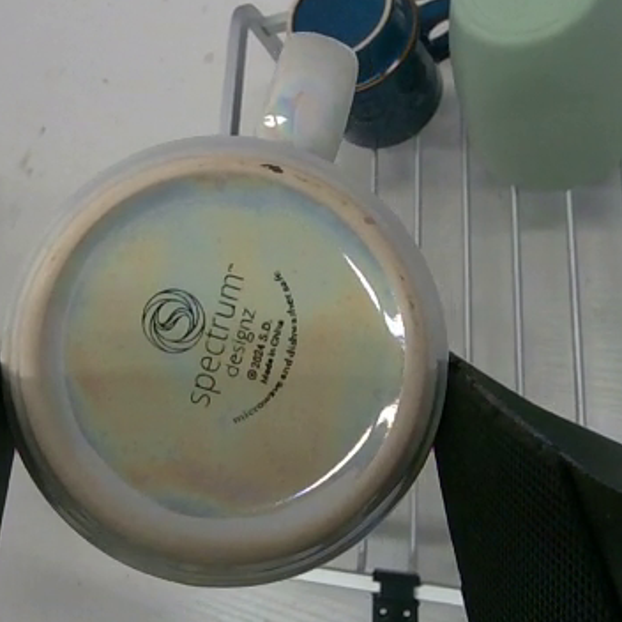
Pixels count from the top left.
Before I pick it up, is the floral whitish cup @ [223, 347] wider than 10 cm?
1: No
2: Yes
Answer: 1
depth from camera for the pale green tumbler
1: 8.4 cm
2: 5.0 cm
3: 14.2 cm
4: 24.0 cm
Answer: 4
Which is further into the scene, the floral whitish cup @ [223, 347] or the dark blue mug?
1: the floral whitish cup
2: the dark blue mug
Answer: 2
